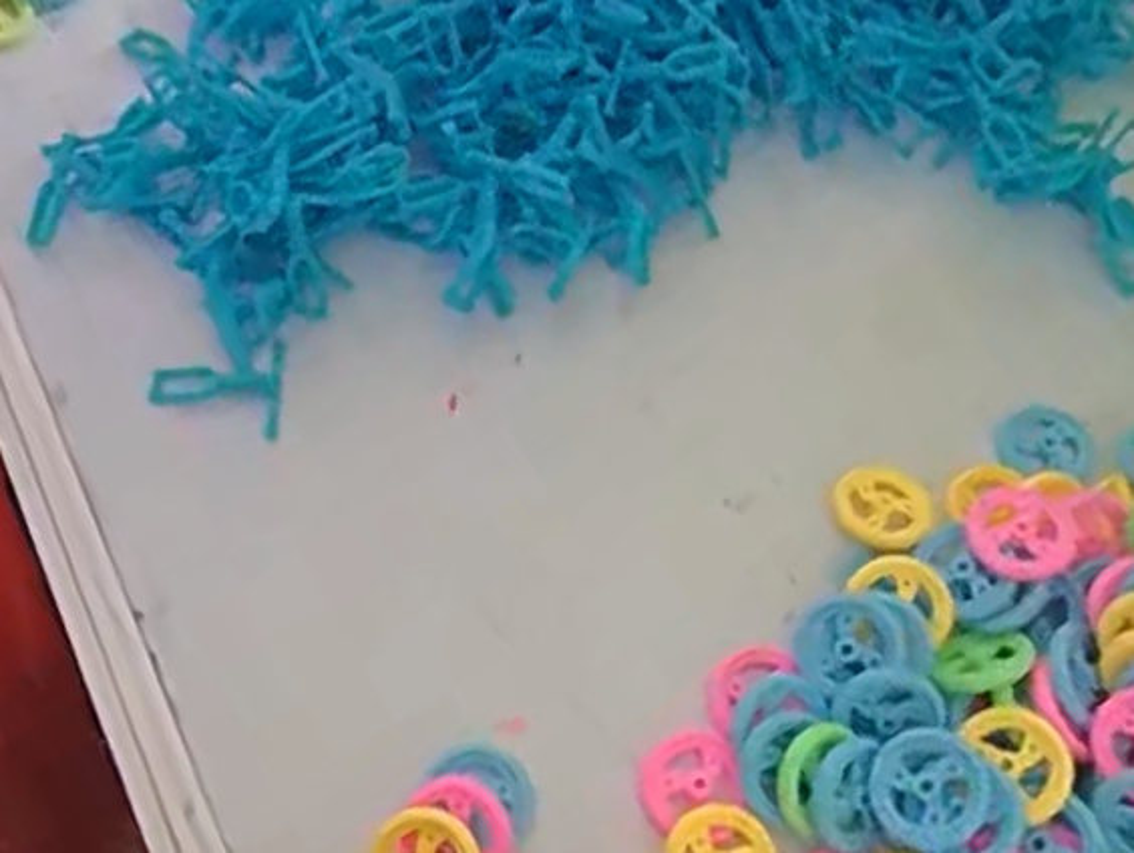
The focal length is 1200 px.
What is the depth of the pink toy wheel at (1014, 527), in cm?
34.3
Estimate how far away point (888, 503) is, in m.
0.358
